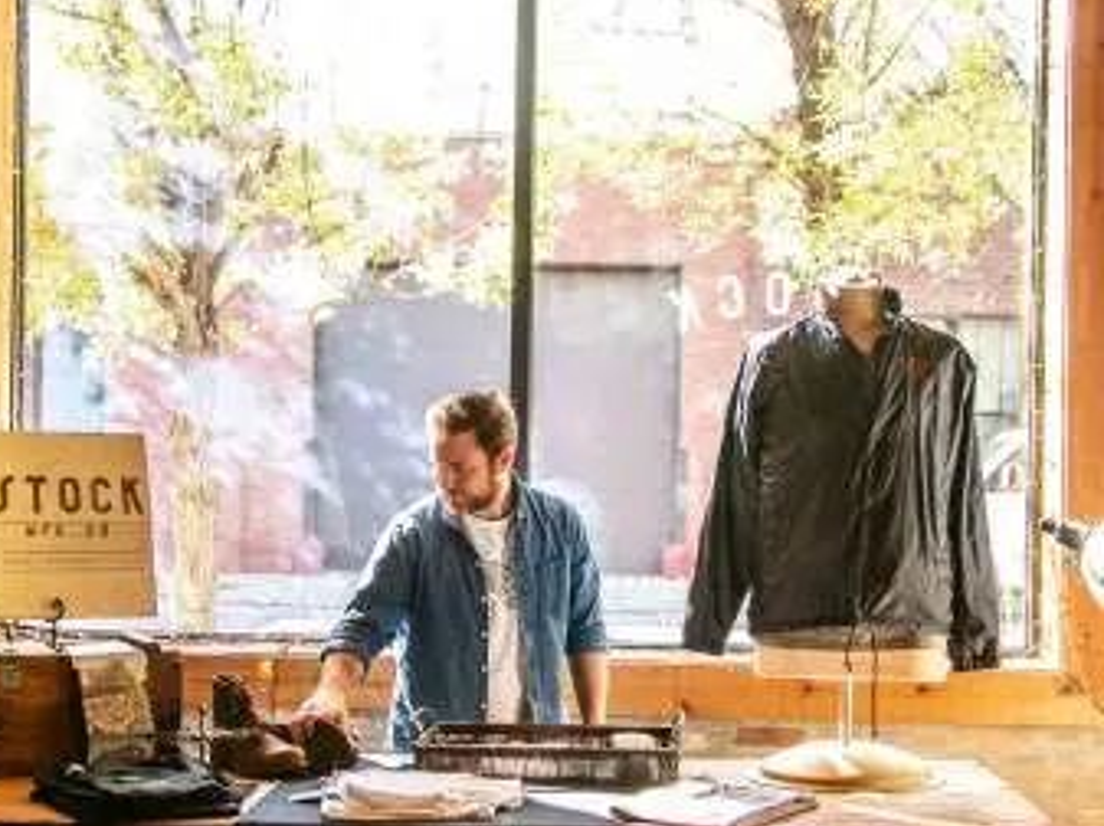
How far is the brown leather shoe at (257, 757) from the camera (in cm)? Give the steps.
Edges: (207, 758), (304, 754)
True size parallel to the image plane ≈ 20.0 cm
Size in the image = √((304 - 207)² + (758 - 754)²) = 97 px
Focal length ≈ 2070 px
Distance = focal length × true size / size in the image = 2070 × 20.0 / 97 = 426.8 cm
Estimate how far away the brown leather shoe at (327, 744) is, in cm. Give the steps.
Edges: (292, 742), (353, 742)
True size parallel to the image plane ≈ 12.5 cm
Size in the image = 353 - 292 = 61 px
Distance = focal length × true size / size in the image = 2070 × 12.5 / 61 = 424.2 cm
